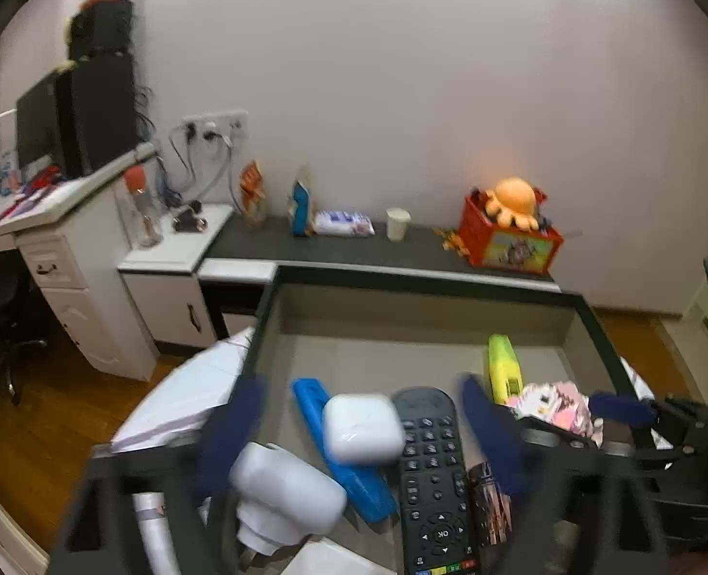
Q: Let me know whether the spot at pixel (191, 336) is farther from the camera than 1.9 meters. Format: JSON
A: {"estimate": false}
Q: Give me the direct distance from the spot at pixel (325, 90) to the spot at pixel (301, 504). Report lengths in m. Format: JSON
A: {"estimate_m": 0.981}
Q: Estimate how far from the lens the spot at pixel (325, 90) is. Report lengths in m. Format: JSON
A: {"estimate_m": 0.779}
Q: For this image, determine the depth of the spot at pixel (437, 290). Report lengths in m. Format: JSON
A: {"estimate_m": 0.227}
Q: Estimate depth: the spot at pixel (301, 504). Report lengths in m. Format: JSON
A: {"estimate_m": 0.102}
